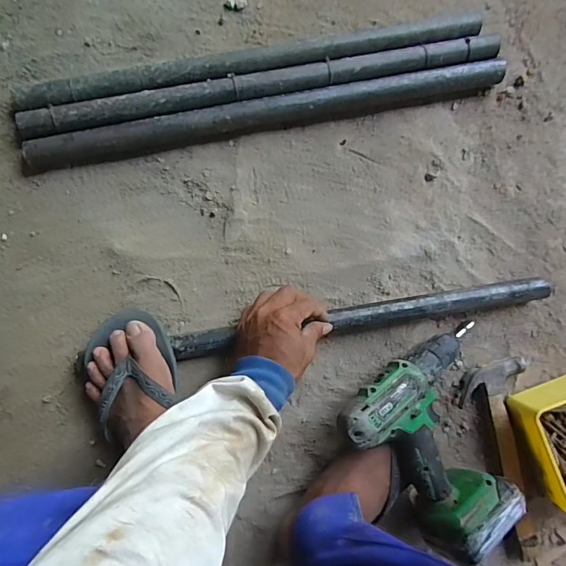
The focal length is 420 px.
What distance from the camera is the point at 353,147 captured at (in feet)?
1.862

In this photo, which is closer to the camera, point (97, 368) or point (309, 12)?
point (97, 368)

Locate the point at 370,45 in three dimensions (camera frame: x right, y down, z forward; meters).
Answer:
(0.105, -0.289, 0.542)

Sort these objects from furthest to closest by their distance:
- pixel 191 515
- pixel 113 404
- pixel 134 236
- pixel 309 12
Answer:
pixel 309 12 > pixel 134 236 > pixel 113 404 > pixel 191 515

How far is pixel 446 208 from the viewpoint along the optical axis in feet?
1.894

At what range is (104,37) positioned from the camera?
0.527m

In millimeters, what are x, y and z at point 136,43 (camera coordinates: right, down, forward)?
(-186, -299, 534)

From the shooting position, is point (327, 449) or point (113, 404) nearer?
point (113, 404)

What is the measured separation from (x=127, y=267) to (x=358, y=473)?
1.228ft

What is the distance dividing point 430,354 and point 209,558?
1.132 ft

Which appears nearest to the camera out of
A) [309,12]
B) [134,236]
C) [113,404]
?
[113,404]

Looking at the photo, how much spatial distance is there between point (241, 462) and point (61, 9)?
0.574m

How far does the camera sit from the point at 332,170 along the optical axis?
56.1cm

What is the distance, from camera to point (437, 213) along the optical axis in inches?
22.71

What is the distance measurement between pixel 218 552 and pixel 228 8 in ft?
2.000

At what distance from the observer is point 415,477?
1.605 feet

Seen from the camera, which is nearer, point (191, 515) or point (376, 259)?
point (191, 515)

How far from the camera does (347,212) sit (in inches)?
22.03

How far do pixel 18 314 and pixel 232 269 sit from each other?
0.271m

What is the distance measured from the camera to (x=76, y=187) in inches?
20.21

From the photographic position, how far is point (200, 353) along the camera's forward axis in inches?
19.64

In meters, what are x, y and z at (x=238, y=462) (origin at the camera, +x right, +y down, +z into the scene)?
(-0.038, 0.154, 0.345)

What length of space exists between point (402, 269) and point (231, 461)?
348 mm
